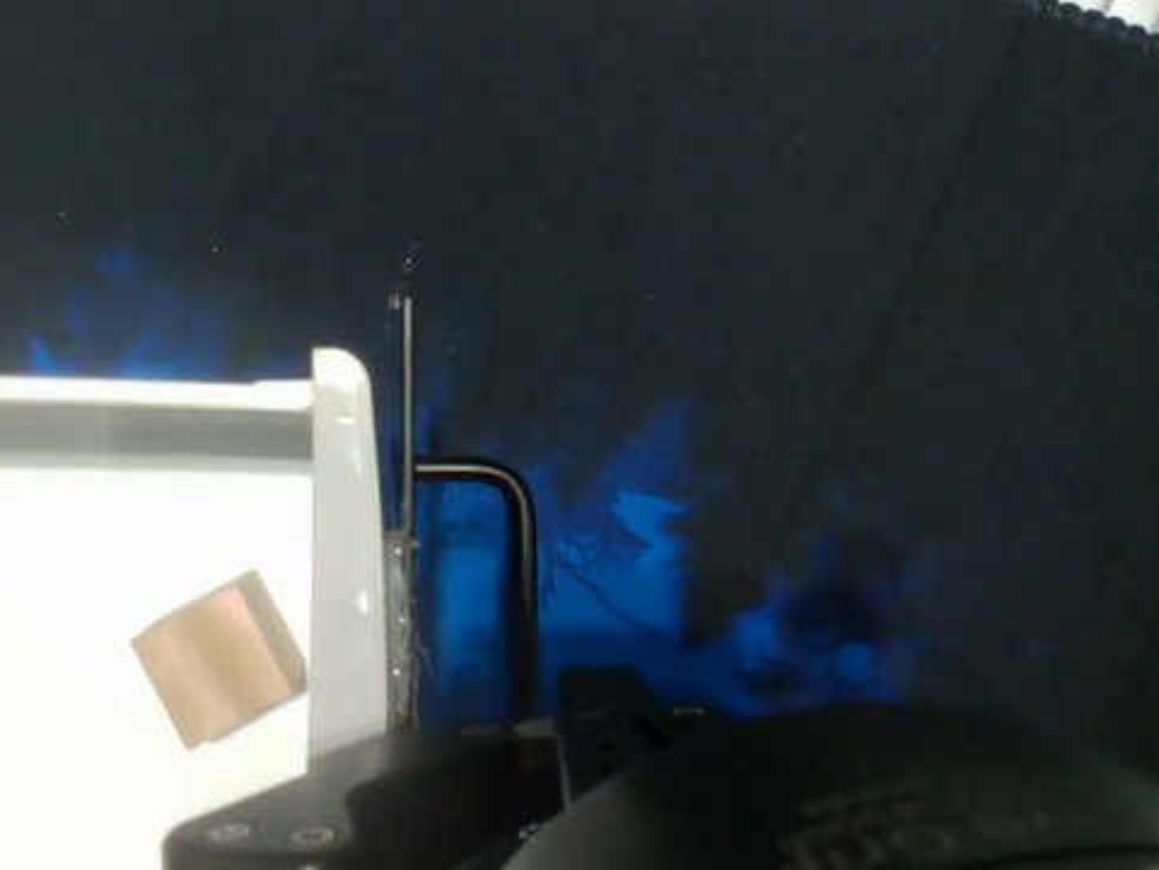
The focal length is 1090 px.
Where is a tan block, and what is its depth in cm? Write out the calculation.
Pixel: (218, 651)
Endpoints: (158, 695), (286, 627)
Size in pixels = sqrt((286 - 158)^2 + (695 - 627)^2) = 145 px
Physical size: about 3.5 cm
Depth = focal length * physical size / size in pixels = 1090 * 3.5 / 145 = 26.3 cm
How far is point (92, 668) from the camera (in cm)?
29.5
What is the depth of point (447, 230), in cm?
39.4
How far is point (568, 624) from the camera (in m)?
0.392
